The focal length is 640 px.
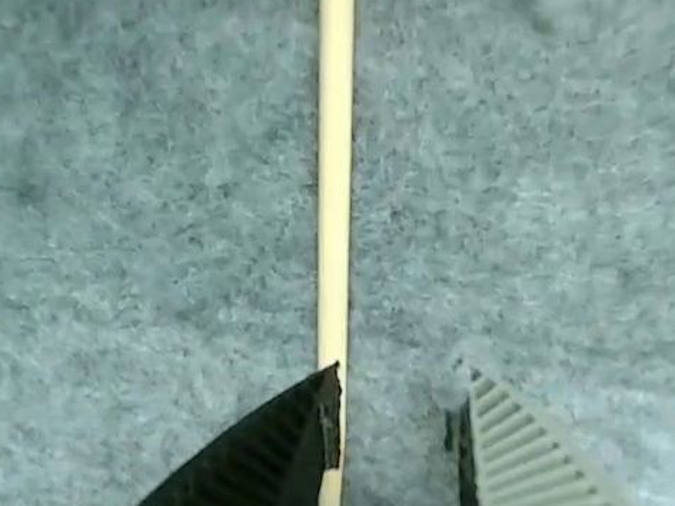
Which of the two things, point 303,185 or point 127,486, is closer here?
point 303,185

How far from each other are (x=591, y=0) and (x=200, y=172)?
0.221 feet

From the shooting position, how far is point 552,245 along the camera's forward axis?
107 millimetres

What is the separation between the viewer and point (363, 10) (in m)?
0.102

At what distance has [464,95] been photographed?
0.338 ft

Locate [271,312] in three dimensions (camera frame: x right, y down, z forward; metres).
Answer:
(-0.012, 0.011, 0.117)

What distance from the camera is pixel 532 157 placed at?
104mm

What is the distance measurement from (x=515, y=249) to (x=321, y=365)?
0.041m

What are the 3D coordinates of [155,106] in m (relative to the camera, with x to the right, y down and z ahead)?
(-0.030, -0.024, 0.111)

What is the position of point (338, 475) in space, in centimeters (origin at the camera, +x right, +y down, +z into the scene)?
(0.0, 4.3, 12.4)

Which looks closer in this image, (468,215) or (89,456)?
(468,215)

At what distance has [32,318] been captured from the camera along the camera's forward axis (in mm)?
125

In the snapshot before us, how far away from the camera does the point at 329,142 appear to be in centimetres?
10.6

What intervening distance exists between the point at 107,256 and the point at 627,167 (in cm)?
9.0

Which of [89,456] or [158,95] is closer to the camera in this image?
[158,95]

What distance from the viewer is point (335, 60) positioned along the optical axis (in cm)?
10.3

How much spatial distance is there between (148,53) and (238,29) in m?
0.016

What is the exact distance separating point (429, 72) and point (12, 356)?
0.094 meters

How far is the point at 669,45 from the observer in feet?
0.316

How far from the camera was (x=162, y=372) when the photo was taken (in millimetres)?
124
